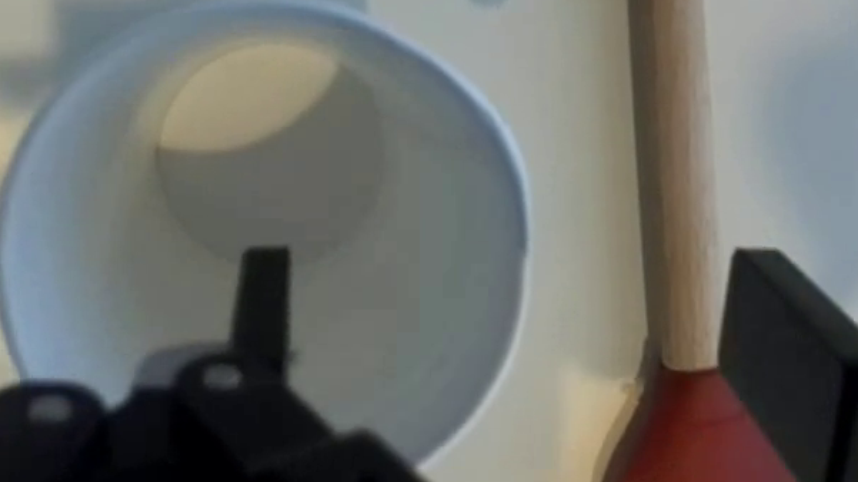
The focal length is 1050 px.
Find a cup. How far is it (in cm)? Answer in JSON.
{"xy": [257, 129], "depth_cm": 27.8}
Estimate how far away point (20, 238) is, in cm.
16.9
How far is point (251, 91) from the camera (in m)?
0.276
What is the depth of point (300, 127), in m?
0.278
